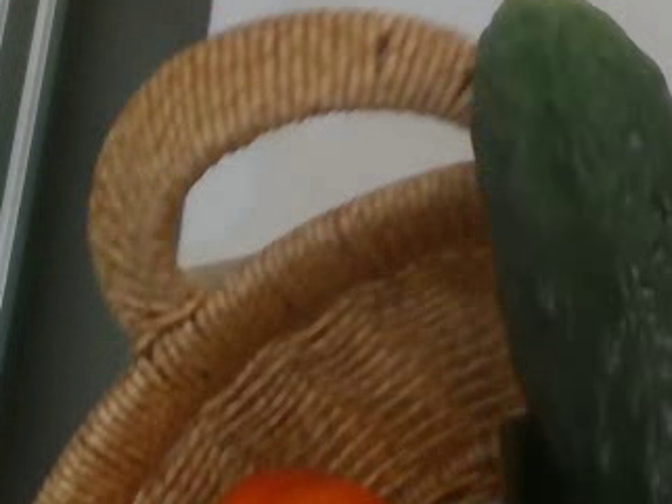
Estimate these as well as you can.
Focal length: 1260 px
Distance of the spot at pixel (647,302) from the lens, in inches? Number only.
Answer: 6.0
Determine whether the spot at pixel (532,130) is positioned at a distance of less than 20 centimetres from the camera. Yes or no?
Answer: Yes
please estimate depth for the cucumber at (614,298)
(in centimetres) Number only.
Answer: 15.3
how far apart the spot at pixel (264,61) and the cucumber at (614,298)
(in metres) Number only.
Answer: 0.115
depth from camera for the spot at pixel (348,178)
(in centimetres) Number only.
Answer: 38.3
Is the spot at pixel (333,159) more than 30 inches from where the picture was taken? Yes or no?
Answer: No
